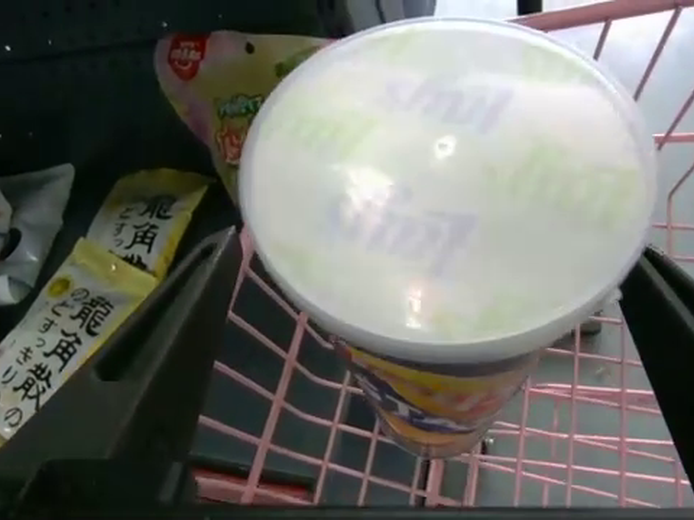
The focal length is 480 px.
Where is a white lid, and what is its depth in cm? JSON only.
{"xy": [448, 174], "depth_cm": 7.5}
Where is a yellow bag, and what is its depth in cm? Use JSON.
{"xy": [99, 288], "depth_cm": 46.8}
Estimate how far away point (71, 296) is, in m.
0.468
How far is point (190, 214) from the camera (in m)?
0.493
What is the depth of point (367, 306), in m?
0.067
